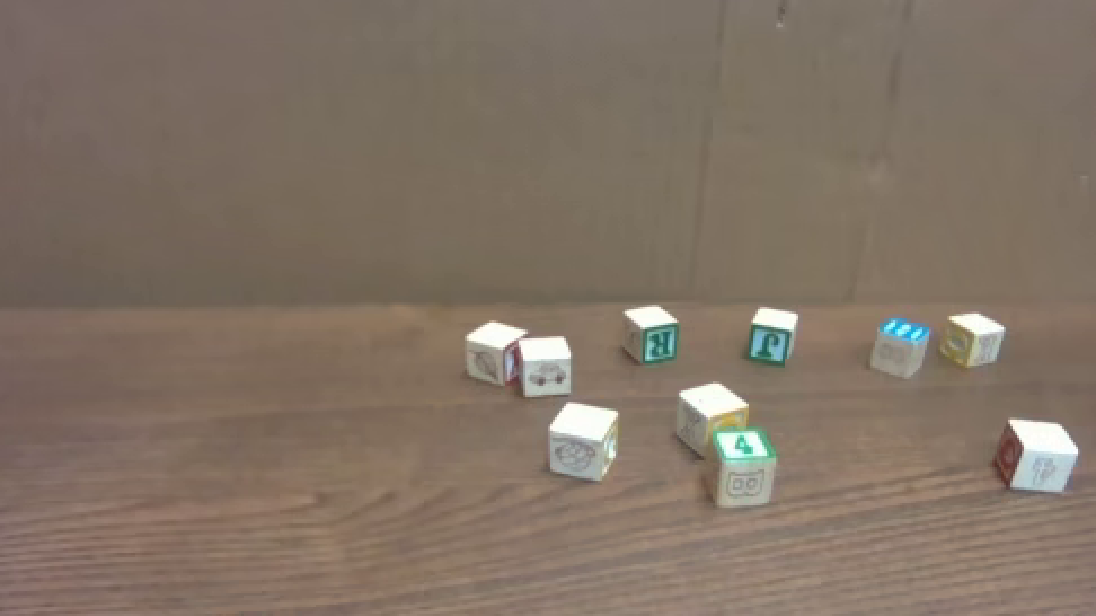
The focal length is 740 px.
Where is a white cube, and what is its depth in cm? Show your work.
Pixel: (1038, 452)
Opposite edges: (1032, 490), (1039, 423)
Apparent size = √((1039 - 1032)² + (490 - 423)²) = 67 px
Real size ≈ 3.9 cm
Depth = focal length × real size / apparent size = 740 × 3.9 / 67 = 43.1 cm
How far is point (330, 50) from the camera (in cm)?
52.2
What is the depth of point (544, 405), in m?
0.472
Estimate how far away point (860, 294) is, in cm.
66.3
